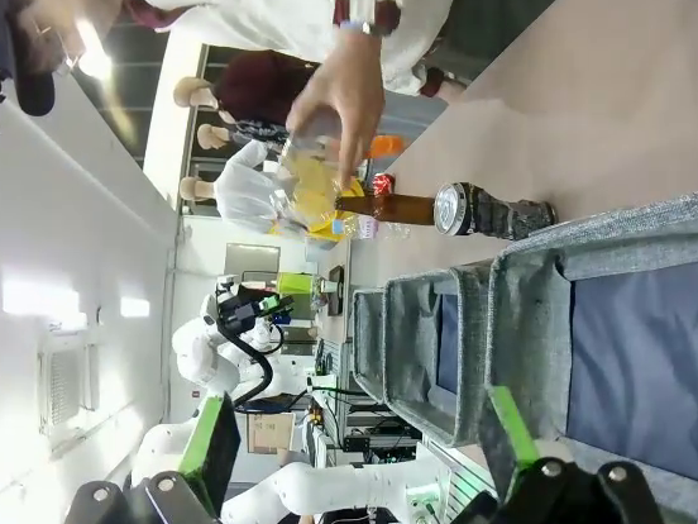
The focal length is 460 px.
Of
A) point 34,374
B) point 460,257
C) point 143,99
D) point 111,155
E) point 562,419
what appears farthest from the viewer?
point 143,99

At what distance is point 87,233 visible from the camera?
3.050m

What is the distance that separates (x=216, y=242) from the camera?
17.231ft

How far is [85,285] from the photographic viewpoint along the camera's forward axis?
3.005 metres

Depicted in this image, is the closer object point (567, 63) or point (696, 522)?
point (696, 522)

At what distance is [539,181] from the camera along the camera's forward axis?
1.685 ft

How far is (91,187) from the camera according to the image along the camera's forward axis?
3090 mm

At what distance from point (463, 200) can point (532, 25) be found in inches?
11.31

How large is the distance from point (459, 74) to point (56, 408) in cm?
296.3

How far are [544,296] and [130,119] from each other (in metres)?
4.934

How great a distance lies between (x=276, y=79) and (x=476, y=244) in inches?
62.65

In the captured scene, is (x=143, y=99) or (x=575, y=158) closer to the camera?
(x=575, y=158)

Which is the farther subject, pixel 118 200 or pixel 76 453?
pixel 118 200

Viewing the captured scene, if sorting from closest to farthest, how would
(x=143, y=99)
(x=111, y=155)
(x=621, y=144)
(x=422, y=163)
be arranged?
(x=621, y=144) → (x=422, y=163) → (x=111, y=155) → (x=143, y=99)

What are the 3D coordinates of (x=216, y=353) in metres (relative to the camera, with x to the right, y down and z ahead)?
(-0.328, 0.226, 1.091)

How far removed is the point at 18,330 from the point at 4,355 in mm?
199

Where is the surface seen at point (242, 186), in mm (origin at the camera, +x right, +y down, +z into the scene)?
(-572, -407, 2399)

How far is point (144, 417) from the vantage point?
4061mm

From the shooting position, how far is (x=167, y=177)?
464.3cm

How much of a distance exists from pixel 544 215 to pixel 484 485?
24.45 inches

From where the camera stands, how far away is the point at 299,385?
2.527 metres

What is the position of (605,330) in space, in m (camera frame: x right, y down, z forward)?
(0.236, 0.061, 0.375)

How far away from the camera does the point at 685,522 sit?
0.735 feet
